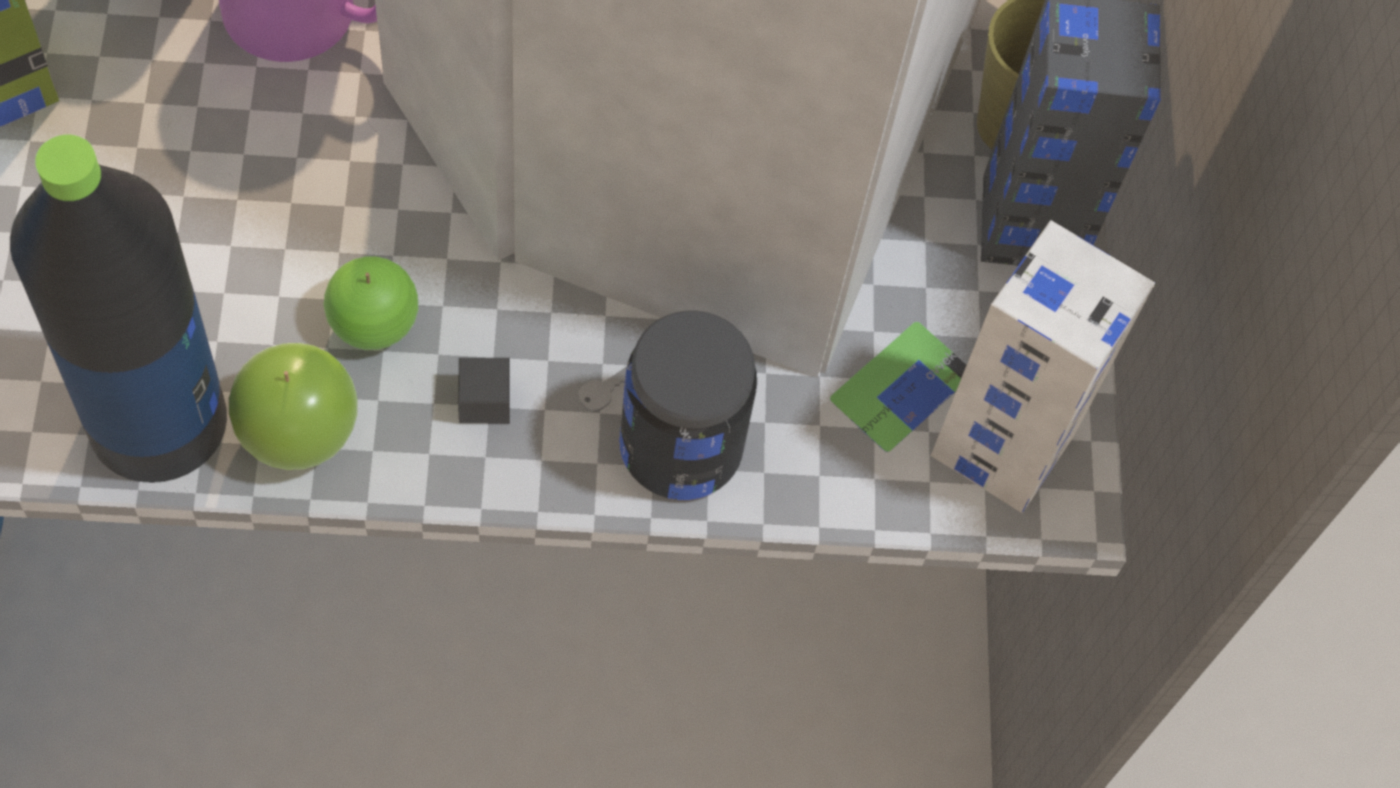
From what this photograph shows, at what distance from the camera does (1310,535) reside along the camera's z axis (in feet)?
4.375

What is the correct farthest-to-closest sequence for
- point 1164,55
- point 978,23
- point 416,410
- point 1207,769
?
point 1207,769, point 1164,55, point 978,23, point 416,410

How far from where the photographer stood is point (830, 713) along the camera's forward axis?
223.1 cm

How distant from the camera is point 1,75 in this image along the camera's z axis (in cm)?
144.1

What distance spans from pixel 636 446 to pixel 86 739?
1.034 metres

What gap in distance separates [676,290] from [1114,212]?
552 mm

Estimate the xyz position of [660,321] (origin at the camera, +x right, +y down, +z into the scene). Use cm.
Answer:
(-2.4, -4.4, 132.1)

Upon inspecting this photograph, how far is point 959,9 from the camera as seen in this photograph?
1373 mm

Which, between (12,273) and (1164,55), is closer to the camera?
(12,273)

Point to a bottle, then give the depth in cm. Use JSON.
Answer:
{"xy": [119, 314], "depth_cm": 118.5}

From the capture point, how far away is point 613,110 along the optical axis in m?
1.262

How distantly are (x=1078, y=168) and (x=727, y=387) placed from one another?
0.271 metres

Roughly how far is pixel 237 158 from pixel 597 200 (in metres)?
0.285

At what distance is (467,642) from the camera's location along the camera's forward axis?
7.337 feet

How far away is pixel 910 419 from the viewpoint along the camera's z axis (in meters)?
1.436

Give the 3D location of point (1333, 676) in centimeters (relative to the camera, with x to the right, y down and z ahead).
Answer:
(66.0, 29.4, 228.7)

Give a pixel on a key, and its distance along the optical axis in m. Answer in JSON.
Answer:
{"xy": [600, 391], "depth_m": 1.426}

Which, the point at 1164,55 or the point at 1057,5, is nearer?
the point at 1057,5

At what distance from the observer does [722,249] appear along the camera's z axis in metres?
1.350
